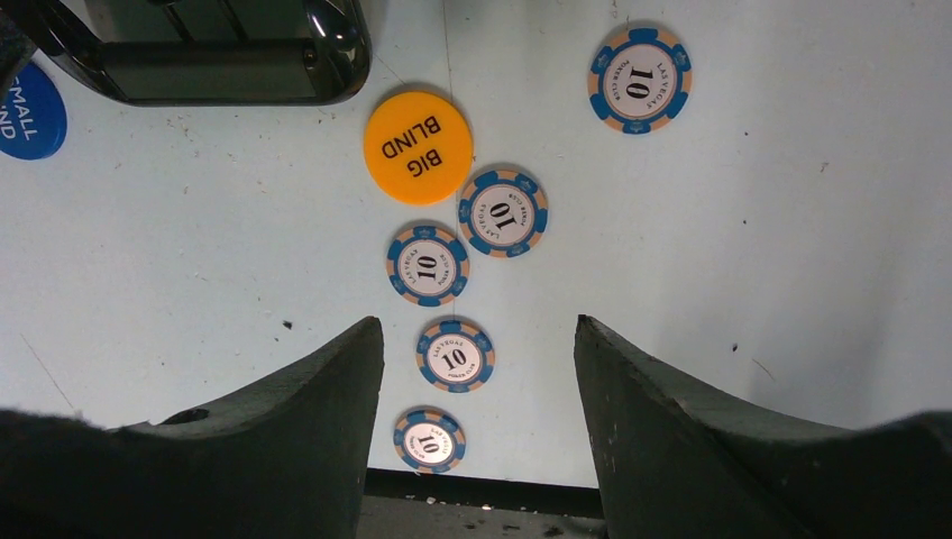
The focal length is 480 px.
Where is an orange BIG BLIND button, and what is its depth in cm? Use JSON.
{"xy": [418, 139], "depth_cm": 21.0}
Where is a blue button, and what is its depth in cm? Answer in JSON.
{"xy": [34, 109], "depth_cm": 23.0}
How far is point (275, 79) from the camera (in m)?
0.190
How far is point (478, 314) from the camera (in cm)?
23.6
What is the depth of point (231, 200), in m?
0.234
